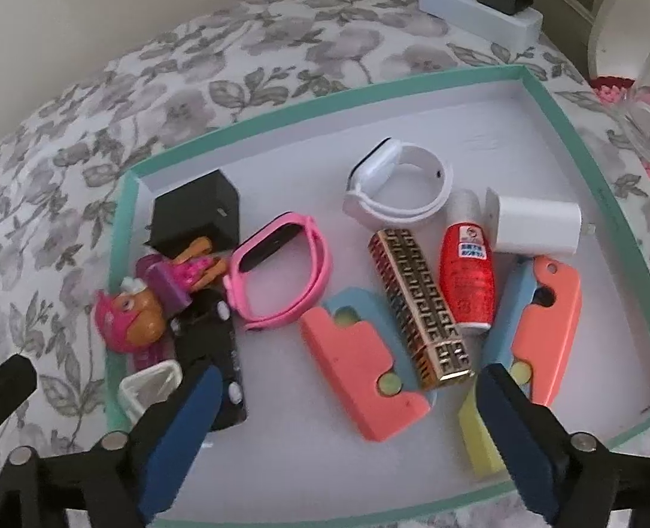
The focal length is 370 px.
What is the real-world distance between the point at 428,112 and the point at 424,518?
243mm

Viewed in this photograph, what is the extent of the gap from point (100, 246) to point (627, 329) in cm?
36.3

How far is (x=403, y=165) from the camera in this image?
0.709ft

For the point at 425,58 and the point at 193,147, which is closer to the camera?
the point at 193,147

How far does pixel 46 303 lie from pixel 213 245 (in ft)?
0.618

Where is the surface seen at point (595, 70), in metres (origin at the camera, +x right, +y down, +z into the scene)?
(0.233, -0.170, 0.223)

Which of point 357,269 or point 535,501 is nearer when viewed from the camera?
point 535,501

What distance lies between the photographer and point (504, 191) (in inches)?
7.70

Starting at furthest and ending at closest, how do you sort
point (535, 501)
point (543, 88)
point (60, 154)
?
point (60, 154), point (543, 88), point (535, 501)

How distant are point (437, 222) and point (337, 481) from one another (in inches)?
5.75

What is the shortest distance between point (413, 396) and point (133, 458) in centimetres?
11.6

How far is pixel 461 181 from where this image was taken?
0.670ft

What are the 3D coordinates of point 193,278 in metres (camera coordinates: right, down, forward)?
(-0.067, 0.007, 0.180)

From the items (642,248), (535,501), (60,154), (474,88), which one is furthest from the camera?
(60,154)

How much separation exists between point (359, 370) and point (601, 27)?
323 mm

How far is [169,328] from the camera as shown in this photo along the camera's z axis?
18.1cm

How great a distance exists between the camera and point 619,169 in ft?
0.608

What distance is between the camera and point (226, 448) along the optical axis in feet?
0.574

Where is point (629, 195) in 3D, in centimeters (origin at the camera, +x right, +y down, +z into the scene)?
(19.8, -4.5, 17.7)

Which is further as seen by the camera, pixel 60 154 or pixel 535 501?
pixel 60 154

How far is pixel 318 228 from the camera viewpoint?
0.212 metres

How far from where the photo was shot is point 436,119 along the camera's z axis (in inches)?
8.89

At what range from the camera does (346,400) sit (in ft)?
0.509
